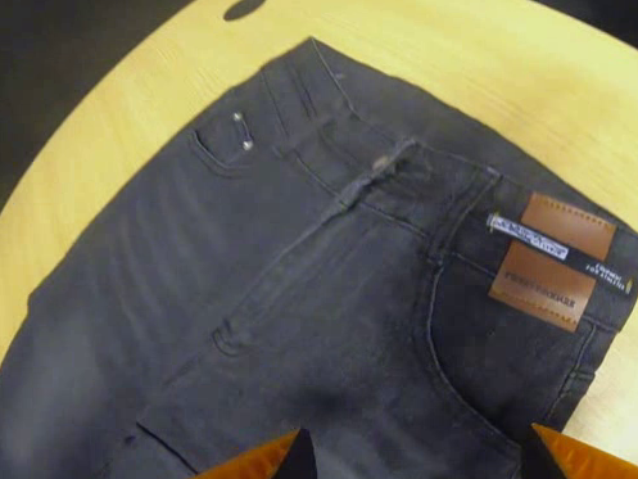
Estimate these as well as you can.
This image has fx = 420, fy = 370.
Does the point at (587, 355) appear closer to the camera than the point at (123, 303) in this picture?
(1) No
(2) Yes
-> 2
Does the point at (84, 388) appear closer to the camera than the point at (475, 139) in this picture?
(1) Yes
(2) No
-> 2
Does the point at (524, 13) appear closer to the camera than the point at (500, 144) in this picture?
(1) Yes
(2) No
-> 2
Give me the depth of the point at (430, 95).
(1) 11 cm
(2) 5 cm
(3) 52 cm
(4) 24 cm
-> 4
